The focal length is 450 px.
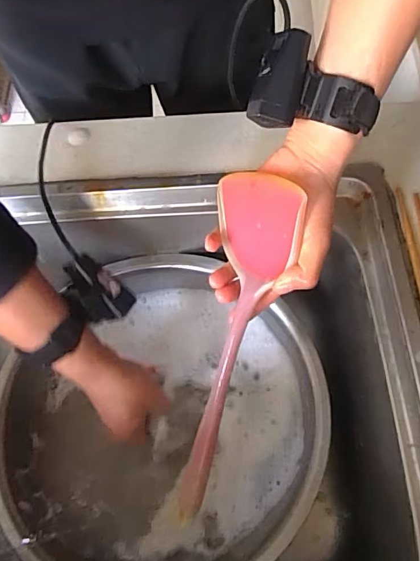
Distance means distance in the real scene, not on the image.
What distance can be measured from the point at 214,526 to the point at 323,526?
118mm

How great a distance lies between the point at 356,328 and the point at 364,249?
0.08 metres

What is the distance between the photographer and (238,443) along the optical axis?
0.52 meters

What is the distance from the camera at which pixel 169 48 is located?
1.654 feet

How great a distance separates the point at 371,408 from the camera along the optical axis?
420 millimetres

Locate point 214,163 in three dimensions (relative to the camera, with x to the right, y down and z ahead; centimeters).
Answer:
(0.6, -12.4, 47.6)

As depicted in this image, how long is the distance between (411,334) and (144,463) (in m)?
0.33

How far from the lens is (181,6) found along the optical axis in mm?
459

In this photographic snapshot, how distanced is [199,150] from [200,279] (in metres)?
0.20

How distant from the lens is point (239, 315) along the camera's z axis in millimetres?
395

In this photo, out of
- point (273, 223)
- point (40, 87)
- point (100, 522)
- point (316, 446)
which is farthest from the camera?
point (40, 87)

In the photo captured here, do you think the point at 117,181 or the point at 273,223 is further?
the point at 117,181

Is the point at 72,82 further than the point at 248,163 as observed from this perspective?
Yes

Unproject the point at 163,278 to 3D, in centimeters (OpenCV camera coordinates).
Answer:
(-6.2, -0.4, 61.2)

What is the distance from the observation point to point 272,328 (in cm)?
52.2

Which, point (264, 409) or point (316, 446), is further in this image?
point (264, 409)

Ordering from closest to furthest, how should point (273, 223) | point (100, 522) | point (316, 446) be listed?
point (273, 223), point (316, 446), point (100, 522)

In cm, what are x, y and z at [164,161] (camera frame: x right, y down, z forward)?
(-4.7, -12.5, 47.5)

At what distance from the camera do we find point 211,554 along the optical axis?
471 millimetres

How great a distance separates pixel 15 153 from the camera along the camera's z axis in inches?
18.96

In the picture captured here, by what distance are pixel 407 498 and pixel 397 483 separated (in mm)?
21

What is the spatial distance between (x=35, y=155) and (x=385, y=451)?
0.45 metres

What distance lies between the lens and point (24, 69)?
20.54 inches
